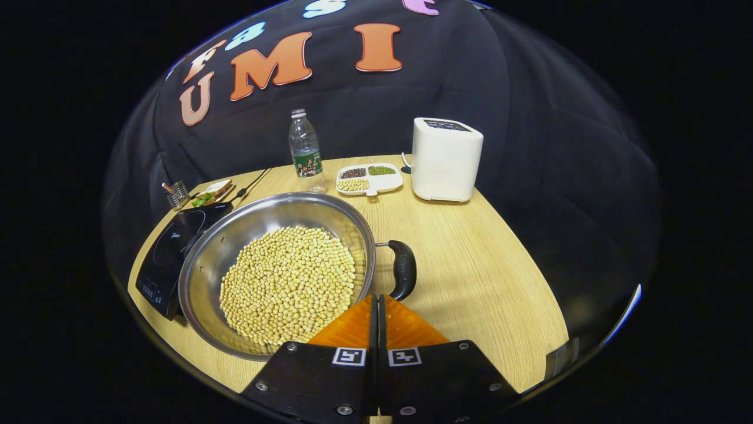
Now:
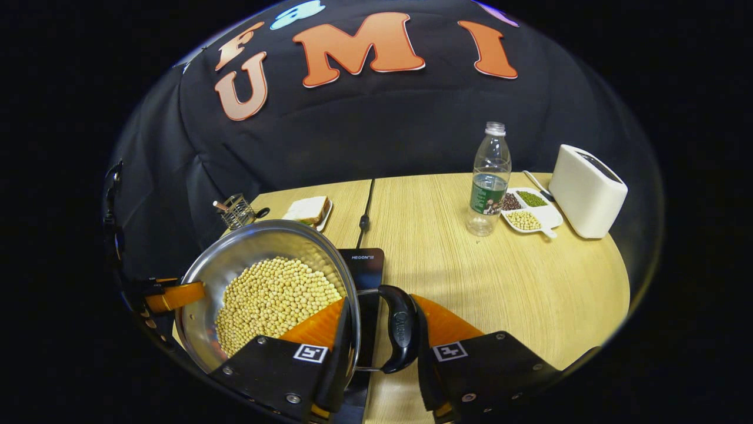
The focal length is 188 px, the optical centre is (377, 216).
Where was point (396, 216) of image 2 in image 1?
[264, 190]
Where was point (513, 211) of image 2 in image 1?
[349, 179]
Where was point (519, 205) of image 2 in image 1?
[363, 175]
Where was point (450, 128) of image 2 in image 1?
[331, 122]
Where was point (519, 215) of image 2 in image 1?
[355, 182]
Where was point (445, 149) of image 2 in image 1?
[328, 141]
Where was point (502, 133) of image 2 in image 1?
[303, 113]
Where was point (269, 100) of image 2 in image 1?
[210, 110]
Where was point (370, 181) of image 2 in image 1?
[268, 169]
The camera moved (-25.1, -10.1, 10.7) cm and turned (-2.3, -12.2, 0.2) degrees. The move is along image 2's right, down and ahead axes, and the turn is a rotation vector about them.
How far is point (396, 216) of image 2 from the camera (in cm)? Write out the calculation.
Same point in image 1: (264, 190)
Lens distortion: too large to triangulate
Depth ≈ 39.4 cm
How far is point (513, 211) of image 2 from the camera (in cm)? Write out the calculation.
Same point in image 1: (349, 179)
Lens distortion: too large to triangulate
Depth ≈ 31.1 cm
